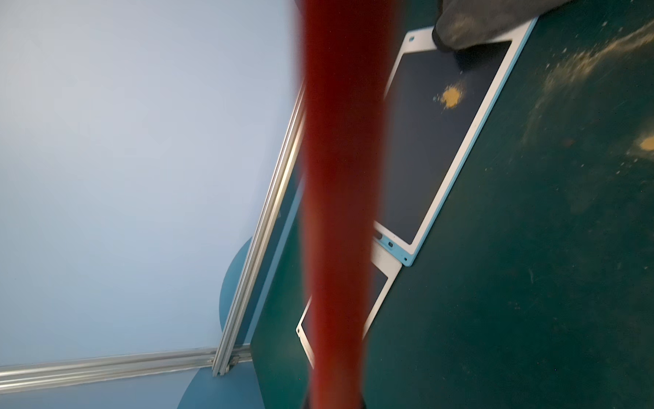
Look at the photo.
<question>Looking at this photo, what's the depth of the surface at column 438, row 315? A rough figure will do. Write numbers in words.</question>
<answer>Twenty-seven centimetres.</answer>
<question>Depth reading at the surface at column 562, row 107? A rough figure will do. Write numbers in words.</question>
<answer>Twenty-one centimetres.</answer>
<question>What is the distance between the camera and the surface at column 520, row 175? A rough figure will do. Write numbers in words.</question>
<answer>Twenty-three centimetres.</answer>
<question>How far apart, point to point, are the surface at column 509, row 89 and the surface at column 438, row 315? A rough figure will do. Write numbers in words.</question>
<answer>Twenty-four centimetres.</answer>
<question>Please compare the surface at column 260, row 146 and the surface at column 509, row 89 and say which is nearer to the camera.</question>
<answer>The surface at column 509, row 89.</answer>
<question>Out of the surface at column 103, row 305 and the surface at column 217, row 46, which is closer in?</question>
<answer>The surface at column 217, row 46.</answer>
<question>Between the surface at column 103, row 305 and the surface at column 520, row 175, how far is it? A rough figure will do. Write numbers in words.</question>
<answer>Seventy-one centimetres.</answer>
